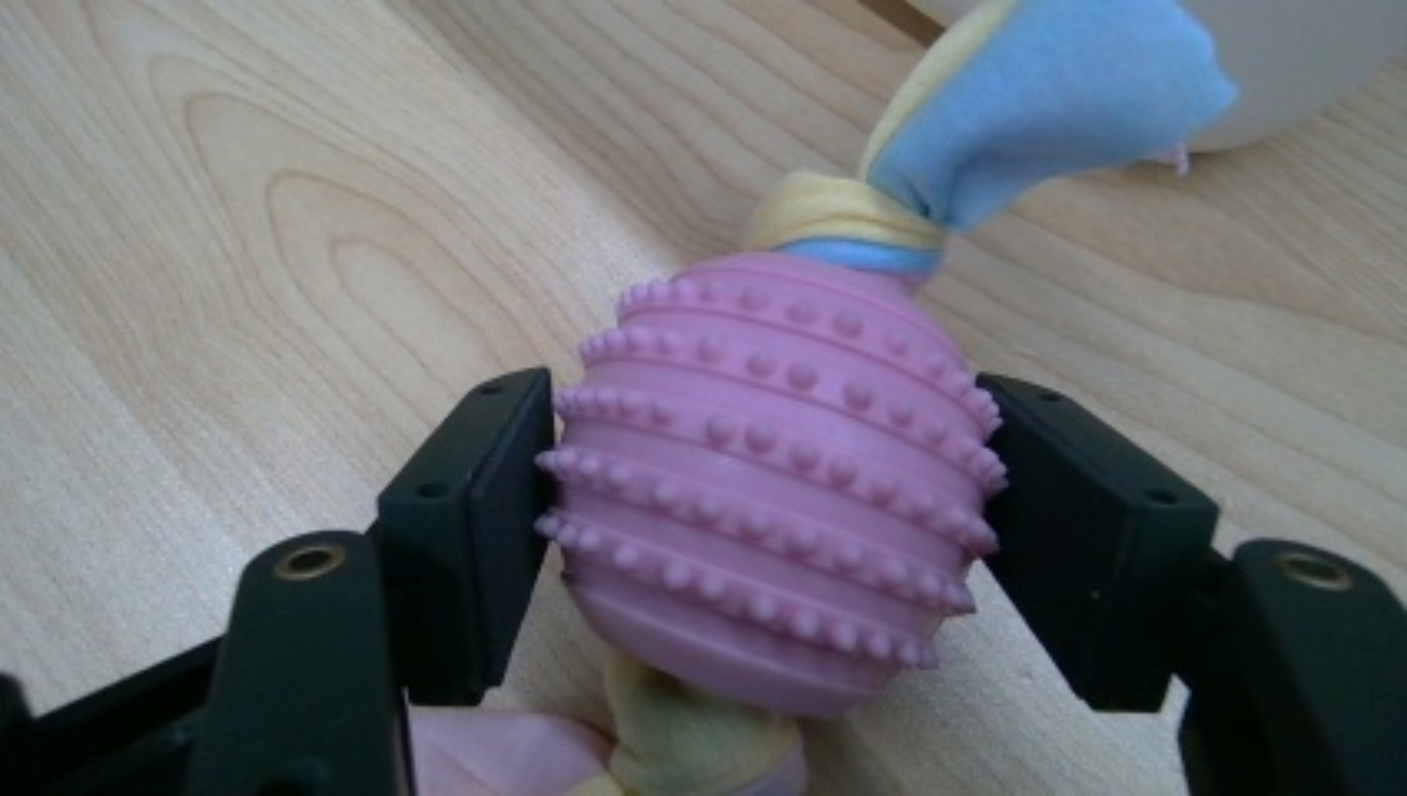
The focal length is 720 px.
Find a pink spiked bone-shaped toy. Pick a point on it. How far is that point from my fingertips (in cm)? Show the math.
Where the fingertips would meet: at (759, 439), depth ≈ 11.2 cm
Pink spiked bone-shaped toy: at (774, 465), depth ≈ 6.5 cm
Forward = object depth - fingertip depth = 6.5 - 11.2 = -4.7 cm
Right of the fingertips ≈ -0.2 cm
Down from the fingertips ≈ 0.0 cm
Distance = √(forward² + right² + down²) = √((-4.7)² + (-0.2)² + 0.0²) = 4.7 cm
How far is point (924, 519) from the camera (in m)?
0.067
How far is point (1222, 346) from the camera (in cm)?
13.5
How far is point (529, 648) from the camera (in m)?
0.112
